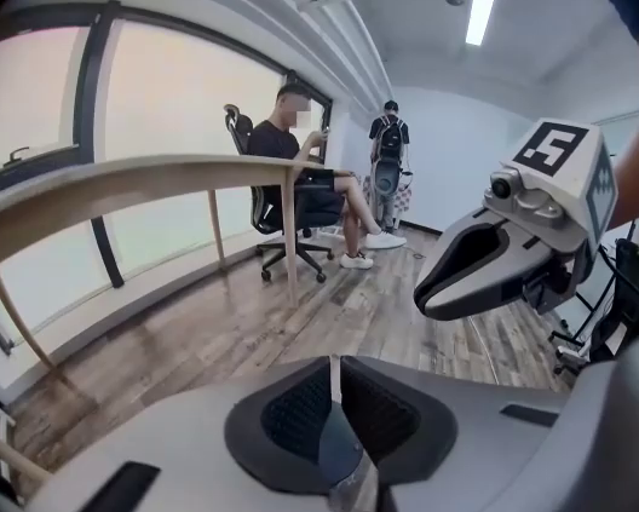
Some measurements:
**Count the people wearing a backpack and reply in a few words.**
One person

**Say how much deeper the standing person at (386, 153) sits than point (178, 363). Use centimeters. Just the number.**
127.5

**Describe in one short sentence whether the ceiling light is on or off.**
The ceiling light is on.

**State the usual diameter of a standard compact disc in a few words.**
About 12 centimetres

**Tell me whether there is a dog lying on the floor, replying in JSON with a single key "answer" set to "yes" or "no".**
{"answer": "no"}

